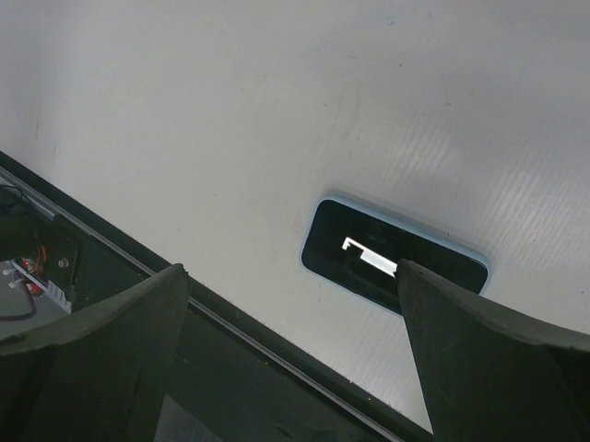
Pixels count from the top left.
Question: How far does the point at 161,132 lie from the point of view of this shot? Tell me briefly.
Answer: The point at 161,132 sits about 38.7cm away.

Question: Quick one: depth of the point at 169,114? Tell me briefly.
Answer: 37.9cm or so.

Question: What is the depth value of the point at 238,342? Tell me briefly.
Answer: It's about 39.1cm away.

